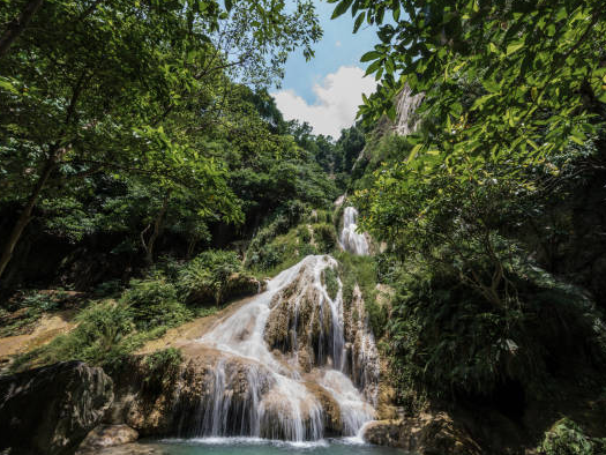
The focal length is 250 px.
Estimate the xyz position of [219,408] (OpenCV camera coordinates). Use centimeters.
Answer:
(-196, 427, 587)

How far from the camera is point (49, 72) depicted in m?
2.83

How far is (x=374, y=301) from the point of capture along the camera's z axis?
9.52m

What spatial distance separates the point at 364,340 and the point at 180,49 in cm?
894

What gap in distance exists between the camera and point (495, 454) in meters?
5.05

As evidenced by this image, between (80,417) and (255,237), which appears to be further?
(255,237)

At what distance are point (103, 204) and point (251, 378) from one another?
13462 millimetres

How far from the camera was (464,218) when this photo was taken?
6128 millimetres

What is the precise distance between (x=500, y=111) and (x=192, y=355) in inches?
301

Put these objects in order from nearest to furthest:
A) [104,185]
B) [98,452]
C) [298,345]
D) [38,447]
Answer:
[38,447], [98,452], [298,345], [104,185]

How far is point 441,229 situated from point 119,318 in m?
10.6

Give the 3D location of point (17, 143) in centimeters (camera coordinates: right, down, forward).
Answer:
(-537, -157, 466)

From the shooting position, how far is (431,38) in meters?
1.45

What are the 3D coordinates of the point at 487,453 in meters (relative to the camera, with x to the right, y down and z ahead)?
(3.74, 4.58, 5.12)

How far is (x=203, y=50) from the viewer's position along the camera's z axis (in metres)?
2.77

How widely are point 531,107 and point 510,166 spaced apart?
14.6 ft

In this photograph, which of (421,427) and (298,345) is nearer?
(421,427)

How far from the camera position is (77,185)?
4060 mm

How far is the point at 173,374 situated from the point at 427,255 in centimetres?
713

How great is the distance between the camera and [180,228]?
1489cm

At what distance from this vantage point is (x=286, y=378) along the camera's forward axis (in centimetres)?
699

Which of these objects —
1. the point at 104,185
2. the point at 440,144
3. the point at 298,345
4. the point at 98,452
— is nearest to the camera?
the point at 440,144

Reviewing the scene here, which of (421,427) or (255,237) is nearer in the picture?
(421,427)
